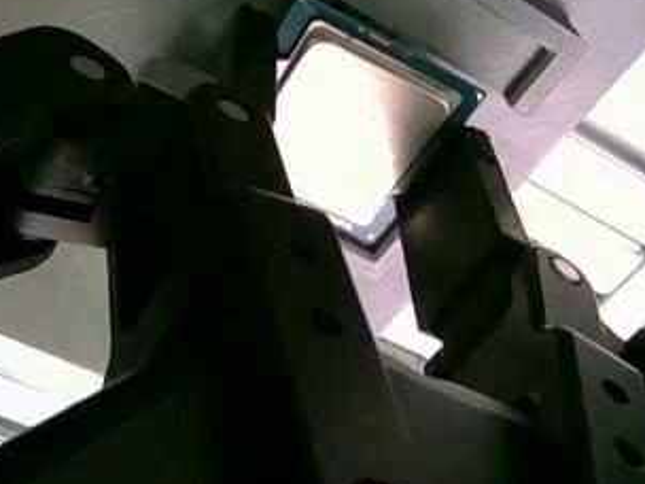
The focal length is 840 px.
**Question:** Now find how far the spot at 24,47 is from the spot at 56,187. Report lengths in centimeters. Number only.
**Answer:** 1.8

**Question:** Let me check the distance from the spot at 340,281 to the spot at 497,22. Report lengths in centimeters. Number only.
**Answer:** 8.0

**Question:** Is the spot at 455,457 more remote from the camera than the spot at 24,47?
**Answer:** No

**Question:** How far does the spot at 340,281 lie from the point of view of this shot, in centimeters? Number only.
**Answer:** 8.9

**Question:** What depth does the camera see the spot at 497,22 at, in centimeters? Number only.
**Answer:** 14.9

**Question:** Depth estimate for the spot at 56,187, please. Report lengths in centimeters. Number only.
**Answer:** 10.6

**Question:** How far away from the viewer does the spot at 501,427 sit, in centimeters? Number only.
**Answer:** 8.9

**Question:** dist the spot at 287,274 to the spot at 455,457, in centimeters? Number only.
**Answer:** 2.4

